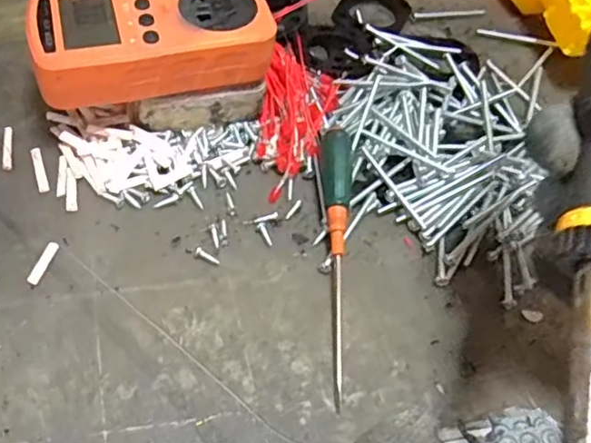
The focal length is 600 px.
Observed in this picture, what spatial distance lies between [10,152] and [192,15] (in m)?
0.127

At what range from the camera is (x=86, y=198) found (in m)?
0.307

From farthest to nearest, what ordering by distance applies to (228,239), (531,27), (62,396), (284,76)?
(531,27) > (284,76) > (228,239) > (62,396)

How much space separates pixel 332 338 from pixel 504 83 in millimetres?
225

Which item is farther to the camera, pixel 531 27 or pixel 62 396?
pixel 531 27

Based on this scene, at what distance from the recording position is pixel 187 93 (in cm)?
32.5

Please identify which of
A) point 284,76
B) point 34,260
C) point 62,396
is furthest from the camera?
point 284,76

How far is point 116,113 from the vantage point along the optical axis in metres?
0.338

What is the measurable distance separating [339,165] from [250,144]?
0.181 feet

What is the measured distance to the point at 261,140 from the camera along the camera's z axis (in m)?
0.349

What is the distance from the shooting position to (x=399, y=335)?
0.306 metres

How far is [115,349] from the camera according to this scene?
0.270m

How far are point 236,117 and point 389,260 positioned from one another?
0.392ft

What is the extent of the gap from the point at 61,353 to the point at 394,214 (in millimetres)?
190

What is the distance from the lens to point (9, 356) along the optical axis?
0.845 ft

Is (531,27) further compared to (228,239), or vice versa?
(531,27)

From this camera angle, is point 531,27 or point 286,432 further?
point 531,27

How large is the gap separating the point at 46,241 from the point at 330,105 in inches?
7.17

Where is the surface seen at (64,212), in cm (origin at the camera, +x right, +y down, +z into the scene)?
(-12.2, -0.4, 30.2)

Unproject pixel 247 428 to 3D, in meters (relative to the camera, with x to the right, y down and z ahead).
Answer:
(-0.022, 0.090, 0.265)

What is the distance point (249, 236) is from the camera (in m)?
0.320

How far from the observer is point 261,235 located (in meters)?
0.319

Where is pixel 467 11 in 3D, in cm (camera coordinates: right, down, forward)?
(12.3, -15.5, 46.1)
